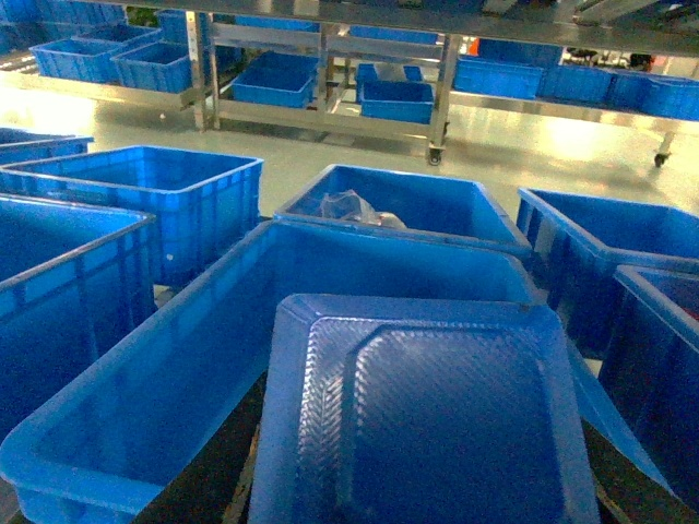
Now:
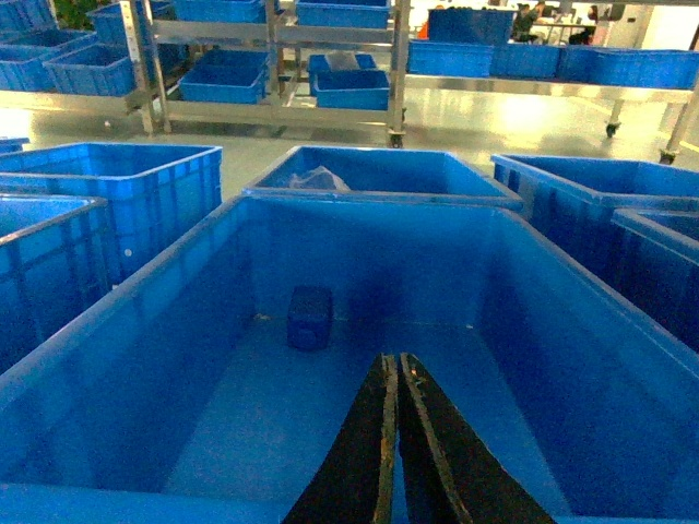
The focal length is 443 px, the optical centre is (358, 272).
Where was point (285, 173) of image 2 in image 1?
[317, 192]
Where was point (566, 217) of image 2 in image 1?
[576, 264]
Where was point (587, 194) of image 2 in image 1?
[594, 247]
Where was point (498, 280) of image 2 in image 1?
hidden
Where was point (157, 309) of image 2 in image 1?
[189, 329]
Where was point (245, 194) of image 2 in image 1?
[275, 219]
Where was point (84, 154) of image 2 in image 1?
[140, 156]
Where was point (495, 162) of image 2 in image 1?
[521, 196]
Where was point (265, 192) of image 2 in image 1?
[294, 219]
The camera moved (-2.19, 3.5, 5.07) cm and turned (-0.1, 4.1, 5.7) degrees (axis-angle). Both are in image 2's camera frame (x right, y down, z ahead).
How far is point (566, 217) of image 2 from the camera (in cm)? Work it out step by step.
Same point in image 1: (576, 264)
Lens distortion: small
With the camera's turn undone = (576, 264) rotated by (0.1, -4.1, -5.7) degrees = (536, 244)
Shift in x = 536 − 566 = -30 px
Pixels from centre = 536 − 358 = 178 px
Depth = (focal length × move right − pixels from centre × move ahead) / shift = (443 × (-2.19) − 178 × 5.07) / (-30) = (-970.17 − 902.46) / (-30) = -1872.63 / (-30) = 62.4 cm
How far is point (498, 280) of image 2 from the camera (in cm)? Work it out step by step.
Same point in image 1: hidden, so can't triangulate
Depth ≈ 48.3 cm
